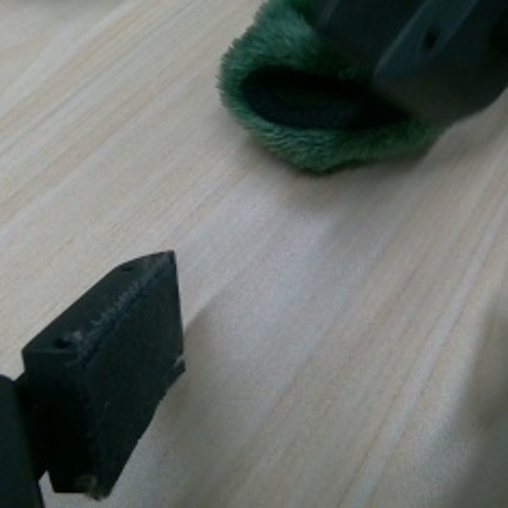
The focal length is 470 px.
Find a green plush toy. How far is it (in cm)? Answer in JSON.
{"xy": [298, 97], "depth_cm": 11.4}
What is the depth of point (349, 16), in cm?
8.0
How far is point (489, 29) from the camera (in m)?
0.079
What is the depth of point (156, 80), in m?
0.142
